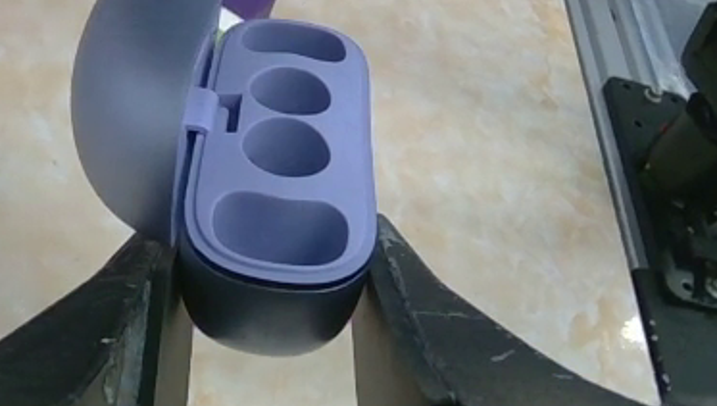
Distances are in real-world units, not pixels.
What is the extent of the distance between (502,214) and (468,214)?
25mm

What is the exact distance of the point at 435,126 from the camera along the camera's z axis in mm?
558

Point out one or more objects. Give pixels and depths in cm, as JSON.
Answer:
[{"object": "purple charging case", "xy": [277, 187], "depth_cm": 11.5}, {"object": "lid", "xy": [135, 91], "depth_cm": 11.4}]

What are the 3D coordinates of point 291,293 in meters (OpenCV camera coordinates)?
(-0.009, 0.011, 0.108)

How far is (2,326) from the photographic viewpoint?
0.366 metres

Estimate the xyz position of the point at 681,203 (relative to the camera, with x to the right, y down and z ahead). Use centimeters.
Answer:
(20.9, -0.2, 56.9)

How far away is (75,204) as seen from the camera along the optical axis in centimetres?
41.8

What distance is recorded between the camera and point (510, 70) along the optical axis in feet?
2.055

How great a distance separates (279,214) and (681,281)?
469mm

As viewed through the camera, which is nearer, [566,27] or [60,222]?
[60,222]

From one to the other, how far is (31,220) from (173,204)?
0.321 m

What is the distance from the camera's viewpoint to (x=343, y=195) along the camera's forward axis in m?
0.118

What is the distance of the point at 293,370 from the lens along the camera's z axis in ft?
1.342

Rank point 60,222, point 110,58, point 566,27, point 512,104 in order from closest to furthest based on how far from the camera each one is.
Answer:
point 110,58
point 60,222
point 512,104
point 566,27

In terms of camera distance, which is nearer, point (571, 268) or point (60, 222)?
point (60, 222)

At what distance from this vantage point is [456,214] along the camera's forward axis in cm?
51.4

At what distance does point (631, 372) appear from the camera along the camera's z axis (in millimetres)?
488

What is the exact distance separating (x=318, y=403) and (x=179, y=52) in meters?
0.311
